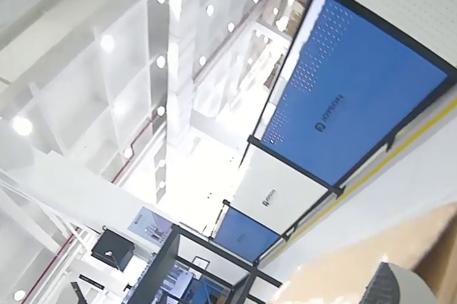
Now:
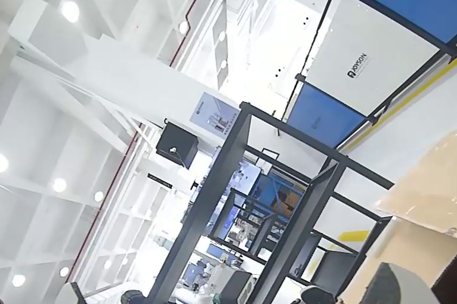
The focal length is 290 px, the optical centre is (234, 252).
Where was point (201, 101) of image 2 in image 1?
[139, 214]
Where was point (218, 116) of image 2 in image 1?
[155, 227]
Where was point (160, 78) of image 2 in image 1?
[102, 192]
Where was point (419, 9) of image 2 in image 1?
[314, 160]
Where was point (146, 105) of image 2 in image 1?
[86, 212]
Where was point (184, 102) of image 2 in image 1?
[123, 213]
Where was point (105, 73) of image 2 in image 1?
[46, 181]
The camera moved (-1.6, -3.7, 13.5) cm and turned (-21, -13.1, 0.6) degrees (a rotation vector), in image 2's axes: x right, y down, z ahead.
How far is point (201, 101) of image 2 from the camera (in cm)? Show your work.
Same point in image 1: (139, 214)
Lens distortion: small
Without the rotation = (139, 214) rotated by (21, 13.1, -0.6) degrees = (201, 100)
Disparity in y = 100 − 101 = -1 px, too small to triangulate
Estimated depth ≈ 370.8 cm
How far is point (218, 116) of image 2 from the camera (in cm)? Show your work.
Same point in image 1: (155, 227)
Lens distortion: small
Without the rotation = (155, 227) rotated by (21, 13.1, -0.6) degrees = (219, 114)
Disparity in y = 114 − 116 = -2 px, too small to triangulate
Estimated depth ≈ 368.5 cm
